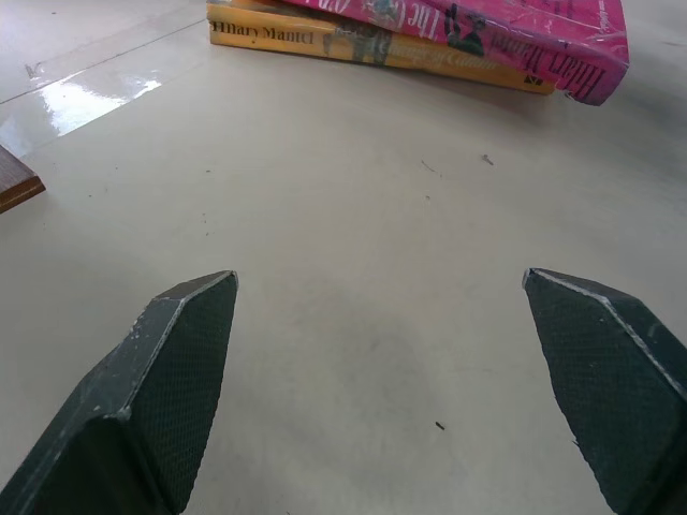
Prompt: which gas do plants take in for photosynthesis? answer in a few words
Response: carbon dioxide

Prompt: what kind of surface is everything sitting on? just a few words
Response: a smooth, pale, slightly marked surface

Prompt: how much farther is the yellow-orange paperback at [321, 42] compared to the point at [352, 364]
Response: 10.5 cm

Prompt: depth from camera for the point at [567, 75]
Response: 22.3 cm

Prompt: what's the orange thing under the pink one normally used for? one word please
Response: reading

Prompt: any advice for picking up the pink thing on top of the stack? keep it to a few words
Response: grip it firmly by the spine

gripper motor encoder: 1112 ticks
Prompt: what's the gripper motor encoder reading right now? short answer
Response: 1112 ticks

